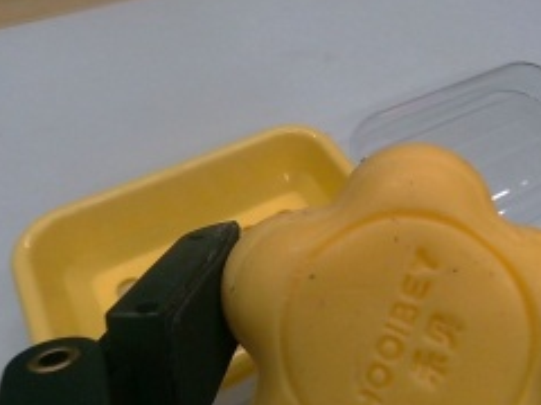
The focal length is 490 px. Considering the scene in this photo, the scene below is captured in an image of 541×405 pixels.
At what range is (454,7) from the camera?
338 mm

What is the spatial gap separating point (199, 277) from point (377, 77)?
0.804ft

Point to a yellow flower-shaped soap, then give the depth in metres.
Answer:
(415,334), 0.063 metres

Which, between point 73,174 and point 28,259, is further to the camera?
point 73,174

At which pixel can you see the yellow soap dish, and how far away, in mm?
[156,217], 211 mm

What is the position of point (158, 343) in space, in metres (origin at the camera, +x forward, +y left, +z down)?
(0.068, 0.015, 0.019)

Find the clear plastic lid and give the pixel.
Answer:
(506, 136)

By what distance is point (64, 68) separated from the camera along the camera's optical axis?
315 mm

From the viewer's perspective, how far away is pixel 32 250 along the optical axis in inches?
7.44

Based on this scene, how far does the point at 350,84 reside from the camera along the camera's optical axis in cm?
29.1

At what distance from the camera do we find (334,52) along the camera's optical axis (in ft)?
1.024

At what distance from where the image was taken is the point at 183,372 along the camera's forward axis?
0.232 feet

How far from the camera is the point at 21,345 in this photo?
20.4cm

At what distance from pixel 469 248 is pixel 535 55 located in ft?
0.976

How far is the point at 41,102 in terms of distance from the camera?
0.296 meters

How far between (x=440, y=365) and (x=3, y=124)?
283 mm

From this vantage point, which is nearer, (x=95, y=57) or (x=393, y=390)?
(x=393, y=390)

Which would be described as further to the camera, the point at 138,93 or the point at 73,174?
the point at 138,93

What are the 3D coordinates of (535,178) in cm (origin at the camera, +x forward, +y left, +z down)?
(23.5, -13.6, -1.3)
